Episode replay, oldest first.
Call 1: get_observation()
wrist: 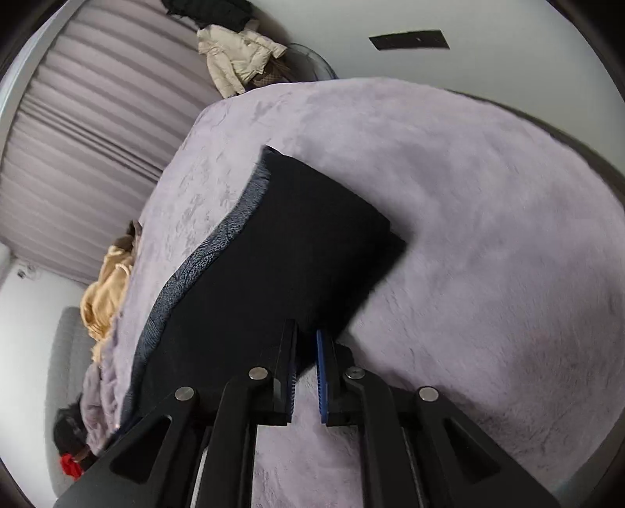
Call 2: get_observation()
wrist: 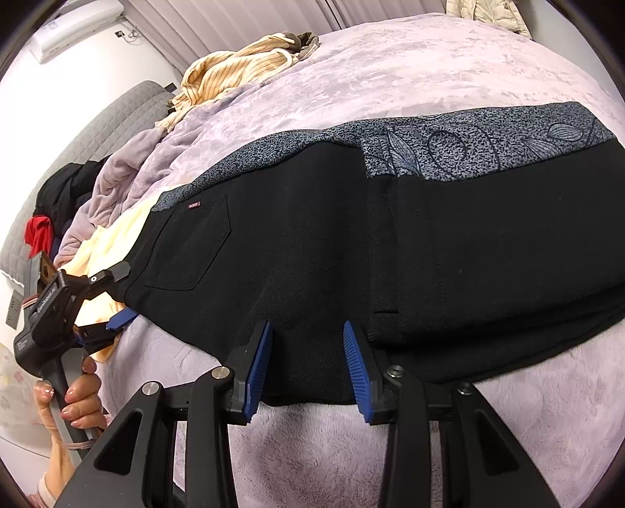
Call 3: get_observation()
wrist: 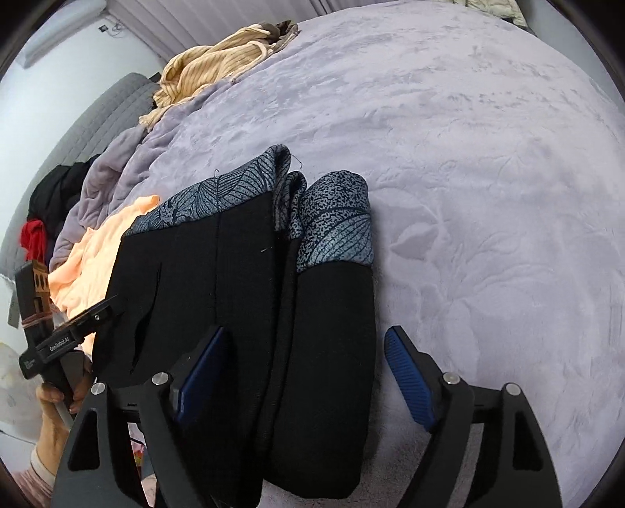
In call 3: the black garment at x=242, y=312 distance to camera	4.5 inches.
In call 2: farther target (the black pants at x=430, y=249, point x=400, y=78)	Point x=400, y=78.
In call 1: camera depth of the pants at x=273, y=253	6.1 inches.
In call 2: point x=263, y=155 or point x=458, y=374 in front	Point x=458, y=374.
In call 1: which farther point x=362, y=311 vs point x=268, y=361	Point x=362, y=311.
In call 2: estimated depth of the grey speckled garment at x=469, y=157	4.1 inches.
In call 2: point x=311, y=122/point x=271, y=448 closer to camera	Point x=271, y=448.
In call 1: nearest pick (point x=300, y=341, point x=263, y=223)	Point x=300, y=341.
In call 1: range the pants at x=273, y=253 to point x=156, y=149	74.2 inches.
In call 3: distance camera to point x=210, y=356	3.5 inches.
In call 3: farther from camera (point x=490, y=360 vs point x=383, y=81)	Point x=383, y=81.
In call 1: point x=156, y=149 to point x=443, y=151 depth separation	50.3 inches.
